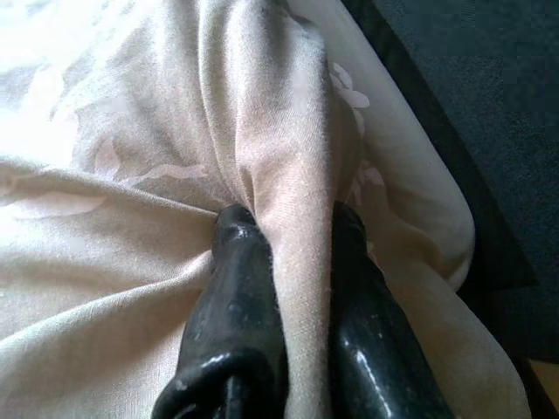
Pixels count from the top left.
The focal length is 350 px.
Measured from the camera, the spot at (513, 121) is 8 in away.
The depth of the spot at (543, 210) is 8 in.
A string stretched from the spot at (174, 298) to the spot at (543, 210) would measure 8 in.
